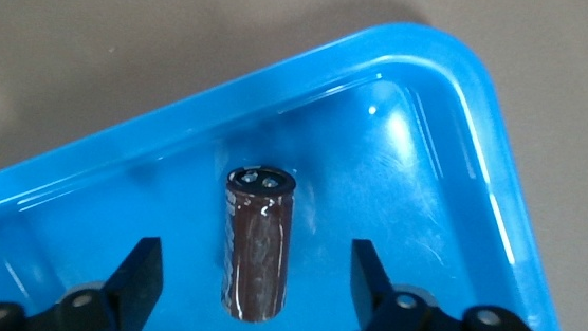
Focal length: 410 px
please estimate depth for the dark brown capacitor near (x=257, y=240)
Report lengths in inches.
Its depth is about 6.5 inches.
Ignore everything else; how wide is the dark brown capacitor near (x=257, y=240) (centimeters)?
Looks like 2.7 centimeters.
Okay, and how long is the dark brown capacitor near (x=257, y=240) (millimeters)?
About 67 millimeters.
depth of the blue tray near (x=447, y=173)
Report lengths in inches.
About 7.0 inches.
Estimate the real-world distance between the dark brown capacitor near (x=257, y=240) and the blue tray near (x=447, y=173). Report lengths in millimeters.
I get 87 millimeters.
